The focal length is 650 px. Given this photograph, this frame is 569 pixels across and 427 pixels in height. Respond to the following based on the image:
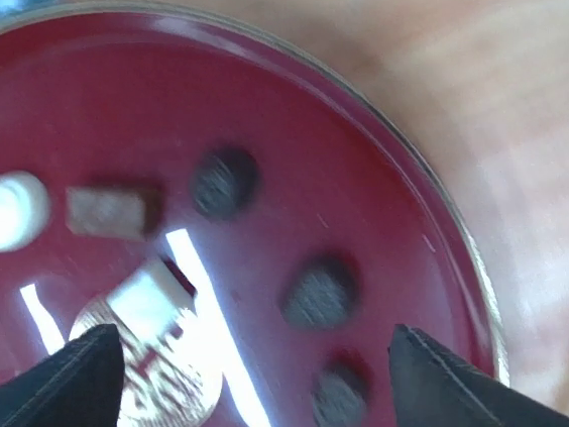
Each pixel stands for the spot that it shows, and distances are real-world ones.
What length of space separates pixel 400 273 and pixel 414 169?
47mm

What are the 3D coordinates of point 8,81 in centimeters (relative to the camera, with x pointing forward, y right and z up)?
(27.1, -11.5, 5.5)

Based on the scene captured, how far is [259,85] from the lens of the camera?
0.254m

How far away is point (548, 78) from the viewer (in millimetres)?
242

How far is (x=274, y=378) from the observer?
0.913 feet

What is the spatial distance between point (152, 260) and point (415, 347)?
0.556 ft

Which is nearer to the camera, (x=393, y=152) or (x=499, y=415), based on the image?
(x=499, y=415)

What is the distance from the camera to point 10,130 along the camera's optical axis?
0.909 feet

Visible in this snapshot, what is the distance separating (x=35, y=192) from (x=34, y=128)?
0.027 m

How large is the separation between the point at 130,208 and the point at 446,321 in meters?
0.134

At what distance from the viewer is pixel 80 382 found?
0.364ft

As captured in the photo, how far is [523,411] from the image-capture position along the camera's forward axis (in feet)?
0.297

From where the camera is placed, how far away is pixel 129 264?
0.921 feet

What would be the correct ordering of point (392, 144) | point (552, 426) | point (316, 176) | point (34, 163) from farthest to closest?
point (34, 163)
point (316, 176)
point (392, 144)
point (552, 426)

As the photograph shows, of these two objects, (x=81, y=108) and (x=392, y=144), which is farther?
(x=81, y=108)

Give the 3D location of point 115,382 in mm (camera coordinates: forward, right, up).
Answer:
(138, -37, -37)

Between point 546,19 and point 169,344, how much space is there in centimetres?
19.6

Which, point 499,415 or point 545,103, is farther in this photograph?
point 545,103

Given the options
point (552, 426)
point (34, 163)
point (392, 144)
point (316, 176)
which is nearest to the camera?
point (552, 426)

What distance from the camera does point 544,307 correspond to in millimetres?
256

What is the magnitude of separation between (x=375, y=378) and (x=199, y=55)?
0.149m

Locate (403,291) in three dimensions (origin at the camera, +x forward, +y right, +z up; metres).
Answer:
(0.261, 0.047, -0.031)

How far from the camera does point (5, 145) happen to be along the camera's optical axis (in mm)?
279
